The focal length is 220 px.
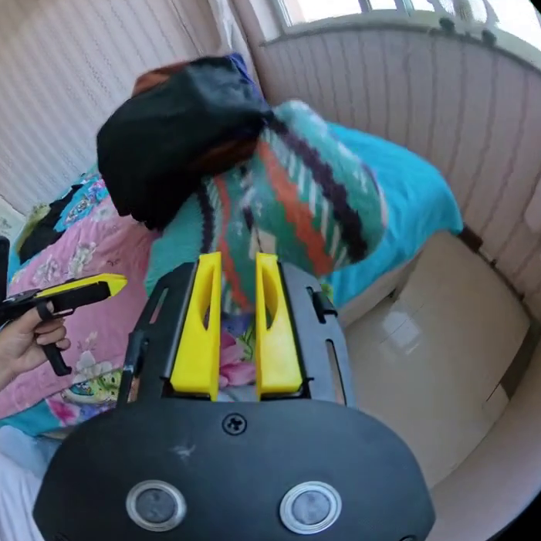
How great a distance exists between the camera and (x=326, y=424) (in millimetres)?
48

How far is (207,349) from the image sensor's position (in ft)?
0.225

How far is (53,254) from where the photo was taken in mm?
676

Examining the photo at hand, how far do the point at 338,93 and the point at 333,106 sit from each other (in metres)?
0.116

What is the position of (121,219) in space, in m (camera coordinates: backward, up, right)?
(-0.643, 0.179, -0.530)

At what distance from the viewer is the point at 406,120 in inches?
32.05

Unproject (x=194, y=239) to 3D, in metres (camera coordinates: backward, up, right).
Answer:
(-0.324, 0.048, -0.118)

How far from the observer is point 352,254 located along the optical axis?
0.263 m

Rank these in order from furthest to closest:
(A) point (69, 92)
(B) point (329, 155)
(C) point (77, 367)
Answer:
(A) point (69, 92) > (C) point (77, 367) > (B) point (329, 155)

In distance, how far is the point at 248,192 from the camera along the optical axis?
303 mm

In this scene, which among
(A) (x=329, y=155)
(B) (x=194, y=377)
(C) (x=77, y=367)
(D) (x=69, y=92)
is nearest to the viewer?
(B) (x=194, y=377)

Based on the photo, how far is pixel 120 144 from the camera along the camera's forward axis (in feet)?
0.854

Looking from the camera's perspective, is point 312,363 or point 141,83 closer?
point 312,363

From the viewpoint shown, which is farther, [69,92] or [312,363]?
[69,92]

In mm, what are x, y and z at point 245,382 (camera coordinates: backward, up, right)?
(-393, -218, -44)

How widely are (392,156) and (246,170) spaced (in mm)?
417

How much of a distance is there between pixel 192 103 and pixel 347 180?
0.258 metres

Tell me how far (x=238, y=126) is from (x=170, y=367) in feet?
1.147

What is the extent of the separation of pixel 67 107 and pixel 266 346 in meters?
2.359

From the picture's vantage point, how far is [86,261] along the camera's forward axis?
0.571 m

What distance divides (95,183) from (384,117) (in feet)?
5.980

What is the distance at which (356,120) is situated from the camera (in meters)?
1.082
